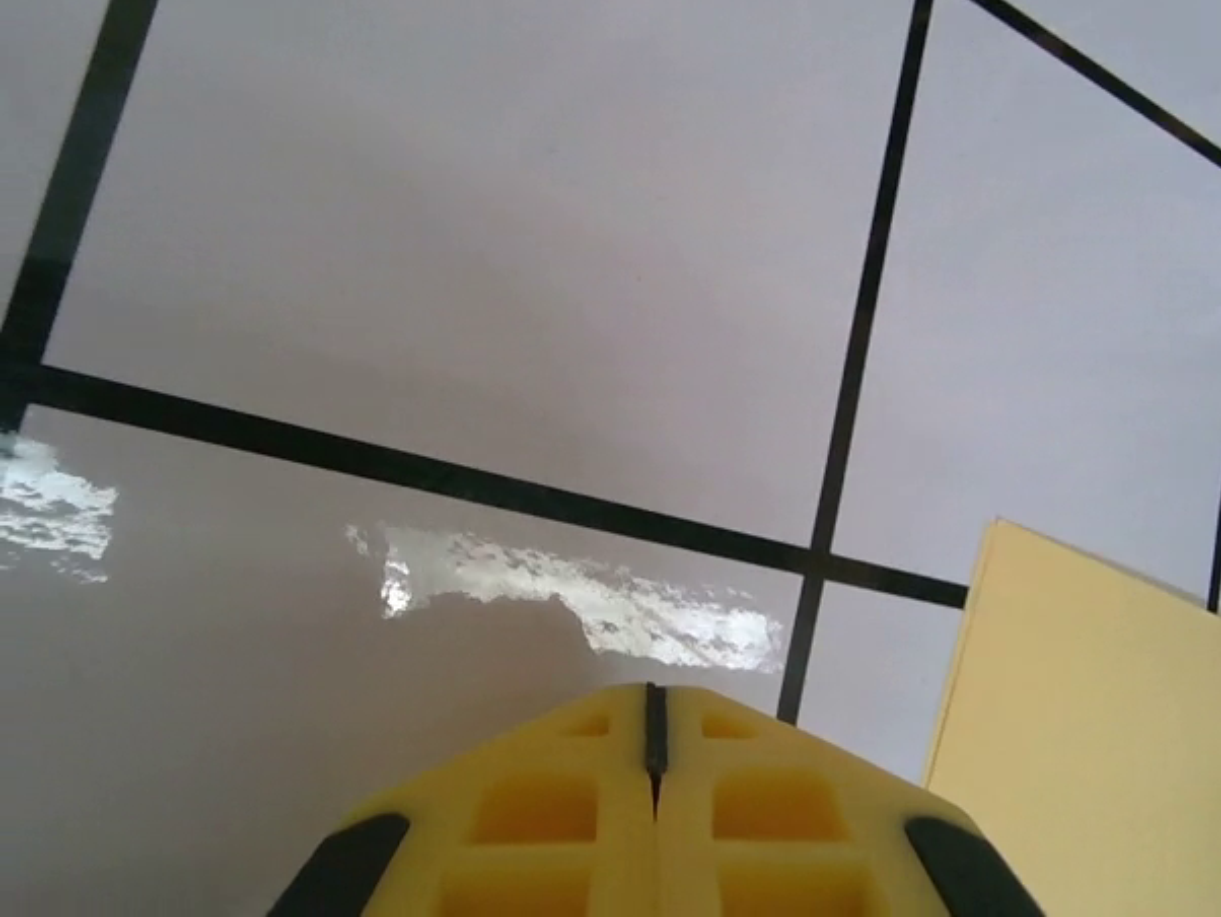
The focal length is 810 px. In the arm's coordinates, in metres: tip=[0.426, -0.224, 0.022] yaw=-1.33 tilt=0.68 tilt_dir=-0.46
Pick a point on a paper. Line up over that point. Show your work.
Paper: pixel (1116, 715)
Where the gripper would land: (614, 701)
Error right in the image ≈ 0.101 m
Error up in the image ≈ -0.016 m
Image right, in the arm's axes = (cos(yaw), sin(yaw)) = (cos(-1.33), sin(-1.33)) = (0.238, -0.971)
Image up, in the arm's axes = (-sin(yaw), cos(yaw)) = (0.971, 0.238)
Move = error right · image right + error up · image up = 0.101 · (0.238, -0.971) + (-0.016) · (0.971, 0.238) = (0.009, -0.102) m
Target = tip + move = (0.426, -0.224) + (0.009, -0.102) = (0.435, -0.326) m
Length of the move = √(0.009² + (-0.102)²) = 0.102 m
Already lined up (within 0.02 m)? 0.102 ≥ 0.02, so no
